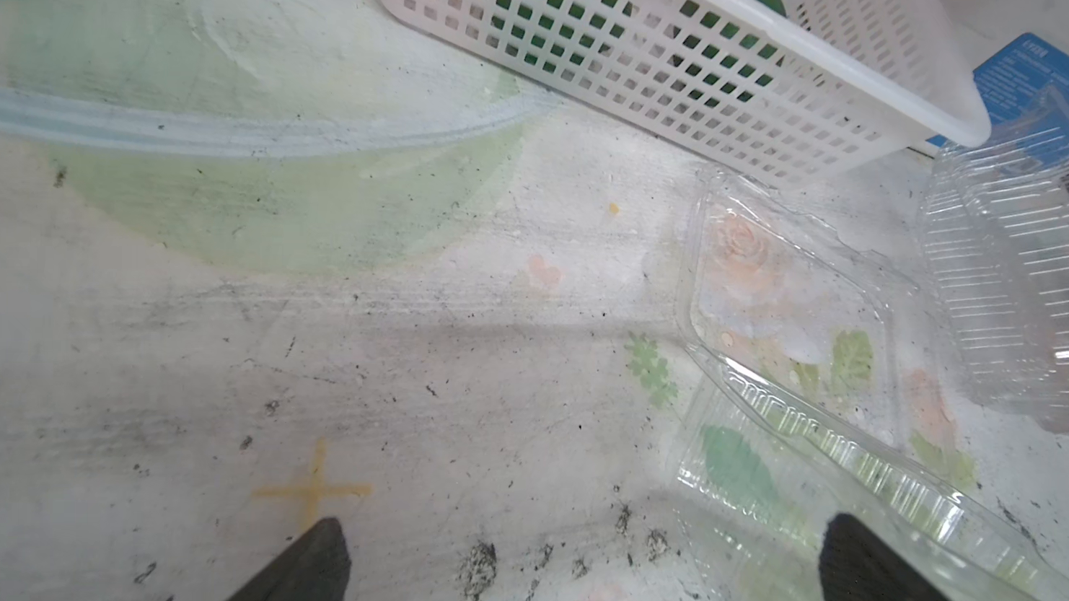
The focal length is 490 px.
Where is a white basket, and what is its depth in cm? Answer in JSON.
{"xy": [599, 8], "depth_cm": 21.6}
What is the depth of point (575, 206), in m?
0.25
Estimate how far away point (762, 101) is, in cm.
24.7
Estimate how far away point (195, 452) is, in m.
0.15
